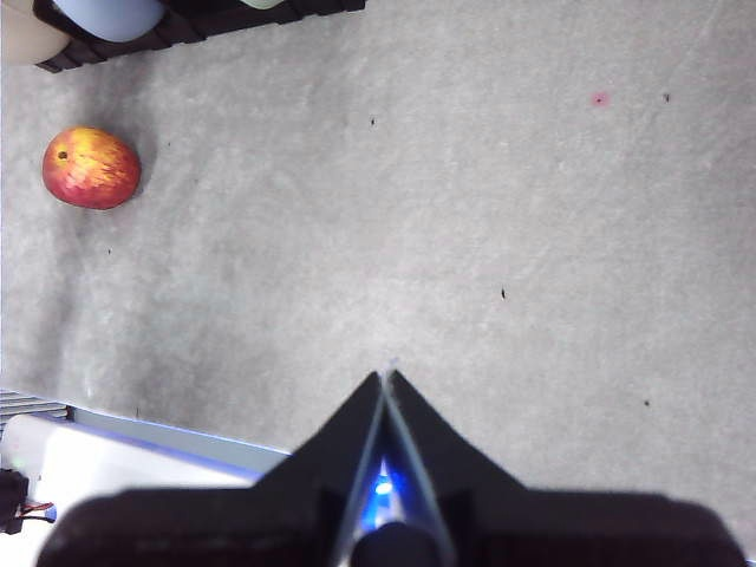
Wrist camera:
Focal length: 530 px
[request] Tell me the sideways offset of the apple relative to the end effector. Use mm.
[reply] Left 255 millimetres
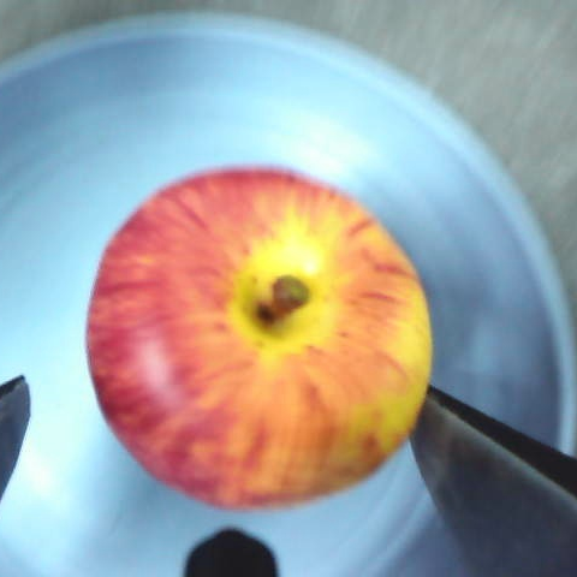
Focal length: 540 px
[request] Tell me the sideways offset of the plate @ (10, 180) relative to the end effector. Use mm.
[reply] Left 71 millimetres
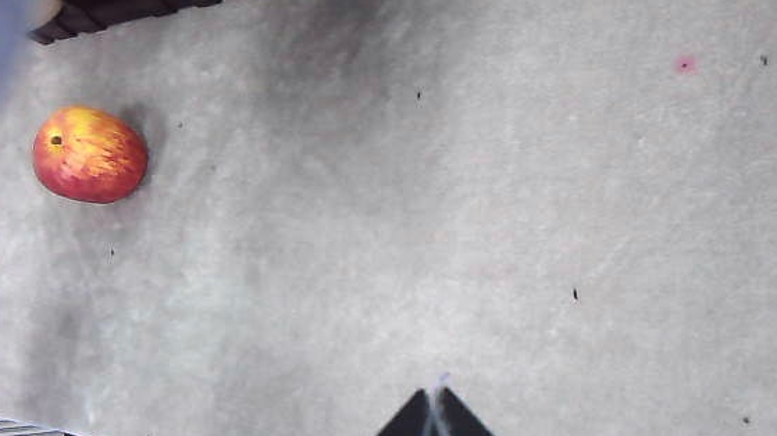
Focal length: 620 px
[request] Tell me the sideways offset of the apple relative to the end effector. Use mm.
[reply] Left 254 millimetres
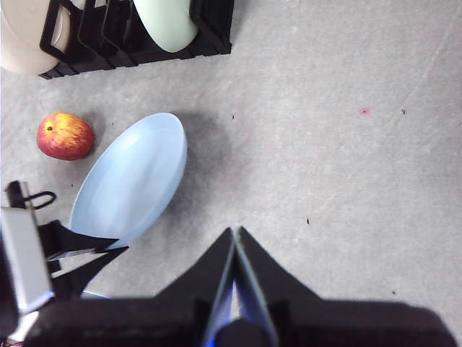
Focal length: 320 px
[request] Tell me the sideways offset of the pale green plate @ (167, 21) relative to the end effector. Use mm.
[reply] Left 74 millimetres
